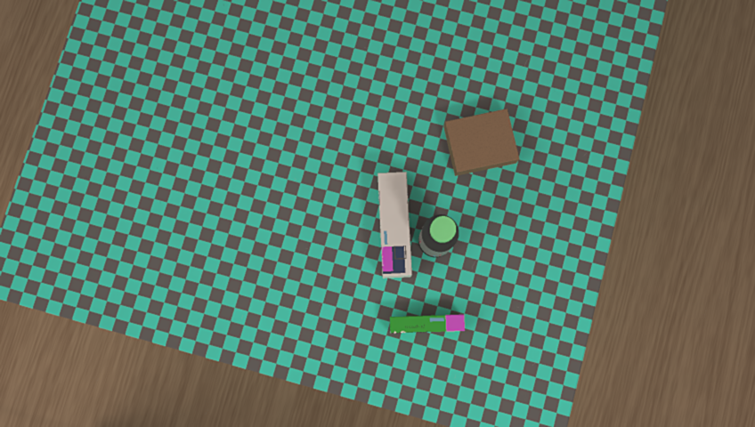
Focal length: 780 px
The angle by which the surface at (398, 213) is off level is 0 degrees.
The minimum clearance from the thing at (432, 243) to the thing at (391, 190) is 13 millimeters.
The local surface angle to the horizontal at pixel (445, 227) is 0 degrees.
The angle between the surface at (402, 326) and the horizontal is 0 degrees.
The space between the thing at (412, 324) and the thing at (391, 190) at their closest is 52 millimeters.
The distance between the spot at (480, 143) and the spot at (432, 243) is 174 millimeters.
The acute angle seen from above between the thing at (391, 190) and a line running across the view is 87 degrees.
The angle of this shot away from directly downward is 8 degrees.
